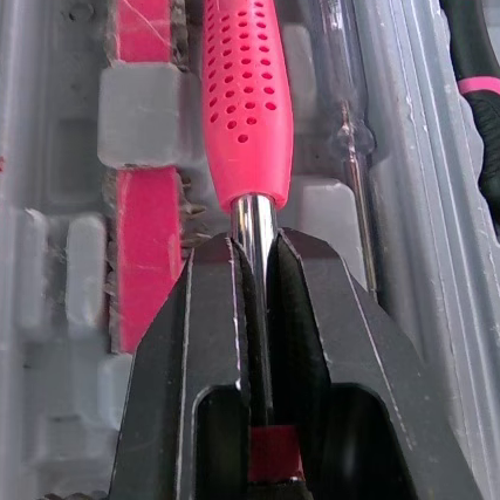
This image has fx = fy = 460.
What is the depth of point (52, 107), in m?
0.132
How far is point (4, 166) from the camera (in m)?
0.118
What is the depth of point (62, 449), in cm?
11.3
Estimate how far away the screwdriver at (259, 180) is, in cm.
10.9
